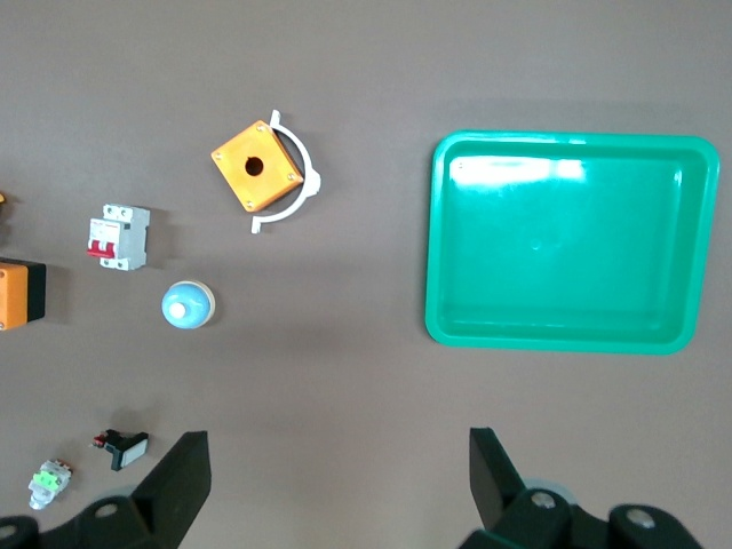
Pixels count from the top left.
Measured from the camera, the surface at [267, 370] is 60 cm away.
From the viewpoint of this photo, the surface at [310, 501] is 63 cm away.
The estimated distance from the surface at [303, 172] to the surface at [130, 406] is 41 cm.
